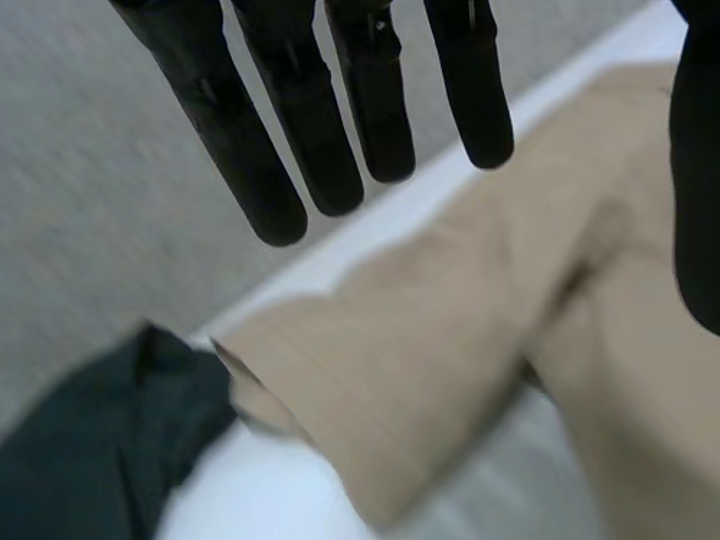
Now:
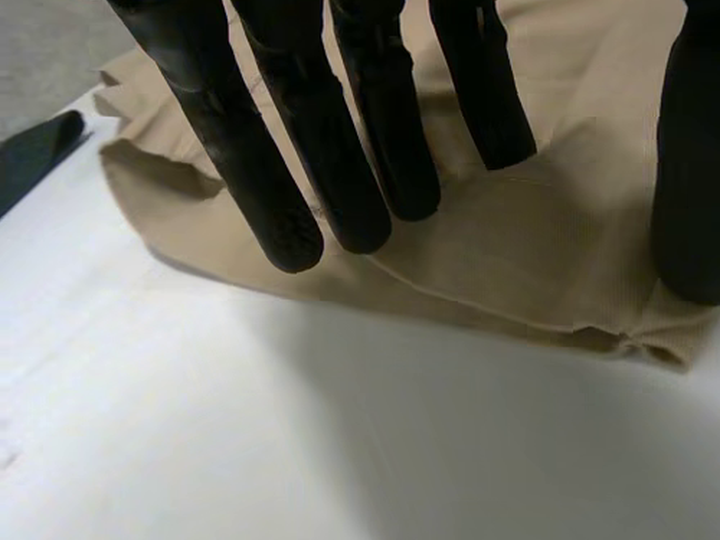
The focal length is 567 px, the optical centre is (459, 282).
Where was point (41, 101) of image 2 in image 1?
[255, 271]
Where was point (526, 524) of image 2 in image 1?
out of view
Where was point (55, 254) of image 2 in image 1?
[298, 513]
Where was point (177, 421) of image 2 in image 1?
out of view
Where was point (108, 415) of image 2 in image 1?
out of view
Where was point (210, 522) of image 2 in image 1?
out of view
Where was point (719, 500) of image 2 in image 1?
out of view
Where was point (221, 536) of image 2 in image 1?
out of view
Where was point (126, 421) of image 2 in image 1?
out of view
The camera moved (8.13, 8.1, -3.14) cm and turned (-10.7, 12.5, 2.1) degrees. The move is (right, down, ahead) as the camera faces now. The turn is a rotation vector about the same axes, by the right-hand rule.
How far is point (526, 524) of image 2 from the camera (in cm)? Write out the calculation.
Match in image 1: out of view, so can't triangulate
Depth ≈ 13.7 cm
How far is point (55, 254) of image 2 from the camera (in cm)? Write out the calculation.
Match in image 1: (298, 513)
Lens distortion: small
Corrected for the turn = (298, 513) rotated by (10.7, -12.5, -2.1) degrees = (175, 419)
Disparity in y = 419 − 254 = 165 px
Pixels from centre = 419 − 282 = 137 px
Depth = (focal length × move down − pixels from centre × move ahead) / disparity = (567 × 8.1 − 137 × (-3.14)) / 165 = (4592.7 − (-430.18)) / 165 = 5022.88 / 165 = 30.4 cm
